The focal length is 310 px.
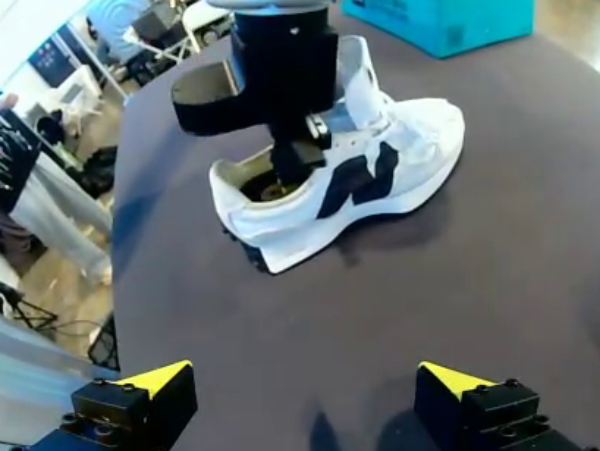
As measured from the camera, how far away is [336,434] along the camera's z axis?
0.223 m

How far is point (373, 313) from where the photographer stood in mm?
272

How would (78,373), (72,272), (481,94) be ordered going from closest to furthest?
(481,94), (78,373), (72,272)

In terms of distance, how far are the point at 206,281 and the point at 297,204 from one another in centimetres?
16.1

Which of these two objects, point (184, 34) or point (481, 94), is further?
point (184, 34)

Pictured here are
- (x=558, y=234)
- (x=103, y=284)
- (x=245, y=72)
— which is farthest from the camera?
(x=103, y=284)

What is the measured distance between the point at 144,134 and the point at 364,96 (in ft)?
1.837

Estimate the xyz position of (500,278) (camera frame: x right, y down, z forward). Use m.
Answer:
(0.192, 0.046, 0.247)

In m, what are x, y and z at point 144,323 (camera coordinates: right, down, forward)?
(-0.203, 0.123, 0.349)

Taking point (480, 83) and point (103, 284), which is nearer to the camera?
point (480, 83)

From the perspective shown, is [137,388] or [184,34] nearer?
[137,388]

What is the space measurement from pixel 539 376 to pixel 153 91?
98.7 cm

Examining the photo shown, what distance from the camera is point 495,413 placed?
59 mm

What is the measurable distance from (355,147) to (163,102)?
2.026 feet

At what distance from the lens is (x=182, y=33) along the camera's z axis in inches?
81.35

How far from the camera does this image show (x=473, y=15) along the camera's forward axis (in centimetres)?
38.2

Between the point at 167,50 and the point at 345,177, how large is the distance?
8.767 ft

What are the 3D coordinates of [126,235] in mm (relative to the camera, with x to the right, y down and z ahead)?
(-282, 11, 448)

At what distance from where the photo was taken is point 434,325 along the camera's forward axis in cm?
24.8

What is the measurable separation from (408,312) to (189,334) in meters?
0.237

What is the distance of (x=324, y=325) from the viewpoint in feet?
0.920

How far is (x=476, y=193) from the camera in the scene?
30.0cm

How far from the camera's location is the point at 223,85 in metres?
0.190
